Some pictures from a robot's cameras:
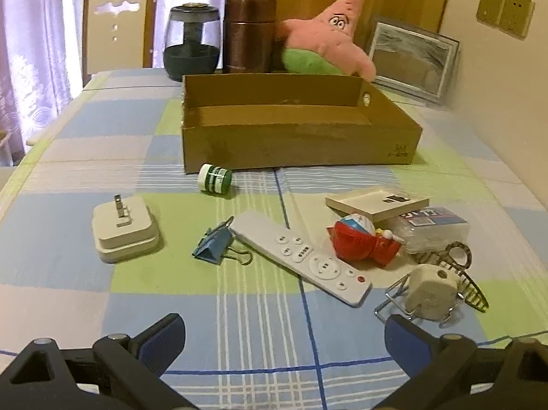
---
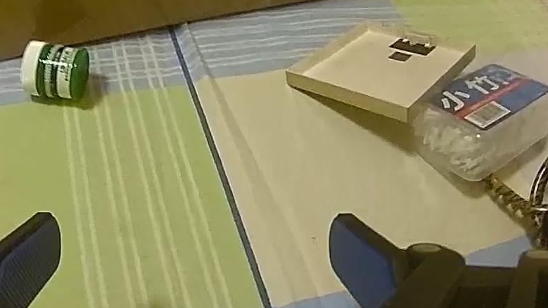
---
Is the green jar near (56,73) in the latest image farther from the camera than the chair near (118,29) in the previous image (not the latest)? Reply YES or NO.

NO

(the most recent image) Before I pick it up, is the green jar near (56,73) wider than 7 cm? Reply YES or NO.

NO

